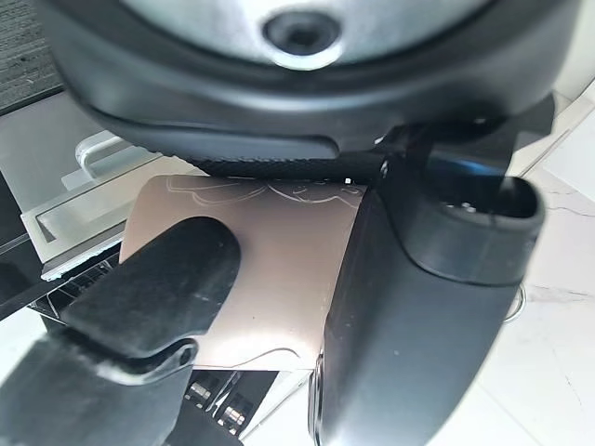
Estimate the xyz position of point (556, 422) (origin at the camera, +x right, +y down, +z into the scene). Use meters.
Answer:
(0.513, 0.396, 0.570)

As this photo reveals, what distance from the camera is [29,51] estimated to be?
0.594 m

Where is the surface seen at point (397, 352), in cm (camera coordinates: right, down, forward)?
(2.0, 2.7, 6.4)

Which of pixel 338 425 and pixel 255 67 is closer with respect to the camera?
pixel 255 67

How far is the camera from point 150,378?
2.64 inches

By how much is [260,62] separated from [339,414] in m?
0.086

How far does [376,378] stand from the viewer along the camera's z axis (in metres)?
0.068

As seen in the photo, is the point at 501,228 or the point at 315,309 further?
the point at 315,309

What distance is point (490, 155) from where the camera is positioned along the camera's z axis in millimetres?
54

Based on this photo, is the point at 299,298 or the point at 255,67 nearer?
the point at 255,67

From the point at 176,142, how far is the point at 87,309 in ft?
0.148

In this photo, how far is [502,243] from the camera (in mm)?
48

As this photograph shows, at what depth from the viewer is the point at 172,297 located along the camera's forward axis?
0.075 m

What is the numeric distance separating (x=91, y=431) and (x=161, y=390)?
15mm

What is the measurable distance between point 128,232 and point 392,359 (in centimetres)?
9.2

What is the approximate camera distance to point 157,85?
0.156 ft

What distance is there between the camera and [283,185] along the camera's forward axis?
97 mm
